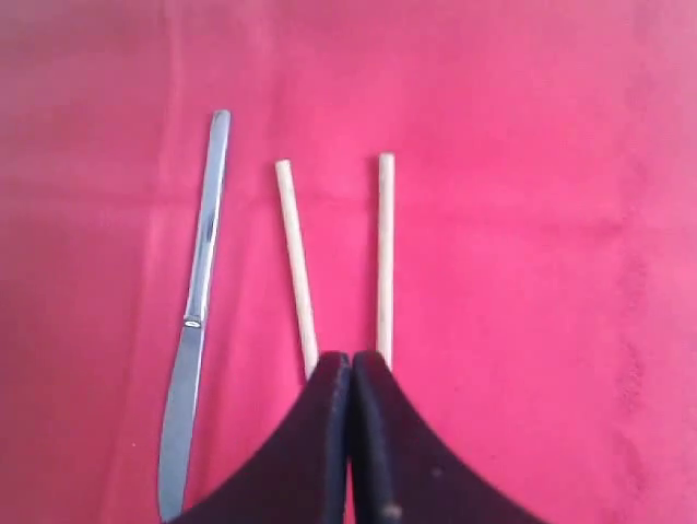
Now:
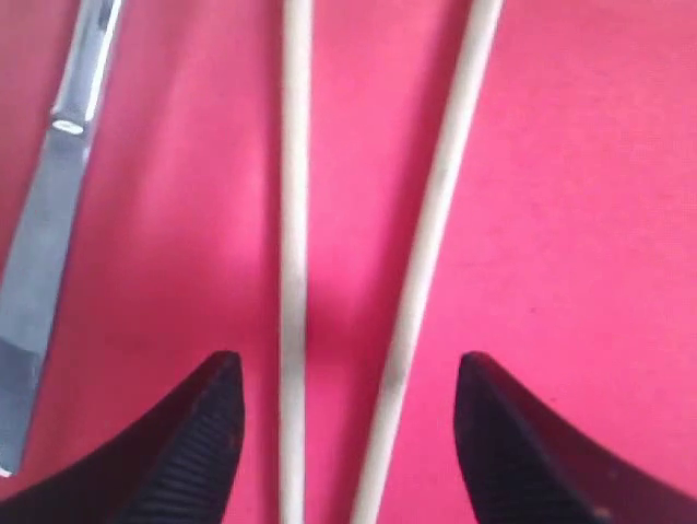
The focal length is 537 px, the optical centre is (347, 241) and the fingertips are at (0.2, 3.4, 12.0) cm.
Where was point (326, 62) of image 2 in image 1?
[313, 266]
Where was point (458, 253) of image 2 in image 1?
[403, 362]
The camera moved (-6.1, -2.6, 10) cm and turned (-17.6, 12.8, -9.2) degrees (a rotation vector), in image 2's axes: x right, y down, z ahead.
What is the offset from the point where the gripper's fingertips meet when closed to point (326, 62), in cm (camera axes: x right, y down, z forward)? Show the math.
Same point in image 1: (313, 266)
Lens distortion: small
Corrected for the turn = (313, 266) rotated by (17.6, -12.8, 9.2) degrees = (195, 79)
Shift in x = 195 - 326 = -131 px
Pixels from centre = 195 - 347 = -152 px
Depth = (focal length * move right - pixels from centre * move ahead) / shift = (537 * (-6.1) - (-152) * 10) / (-131) = (-3275.7 - (-1520)) / (-131) = -1755.7 / (-131) = 13.4 cm
Right of the camera = (x - centre x) * depth / focal length = (326 - 347) * 13.4 / 537 = -0.5 cm
Down from the camera = (y - centre y) * depth / focal length = (62 - 241) * 13.4 / 537 = -4.5 cm
From the fingertips = (right, down, depth) - fingertips = (-0.5, -4.5, 13.4) - (0.2, 3.4, 12.0) = (-0.7, -7.9, 1.4) cm
Between the fingers? no
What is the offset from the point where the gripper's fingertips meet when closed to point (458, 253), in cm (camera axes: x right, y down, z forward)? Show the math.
Same point in image 1: (403, 362)
Lens distortion: small
Corrected for the turn = (403, 362) rotated by (17.6, -12.8, 9.2) degrees = (276, 193)
Shift in x = 276 - 458 = -182 px
Pixels from centre = 276 - 347 = -71 px
Depth = (focal length * move right - pixels from centre * move ahead) / shift = (537 * (-6.1) - (-71) * 10) / (-182) = (-3275.7 - (-710)) / (-182) = -2565.7 / (-182) = 14.1 cm
Right of the camera = (x - centre x) * depth / focal length = (458 - 347) * 14.1 / 537 = 2.9 cm
Down from the camera = (y - centre y) * depth / focal length = (253 - 241) * 14.1 / 537 = 0.3 cm
From the fingertips = (right, down, depth) - fingertips = (2.9, 0.3, 14.1) - (0.2, 3.4, 12.0) = (2.7, -3.1, 2.1) cm
Between the fingers? no
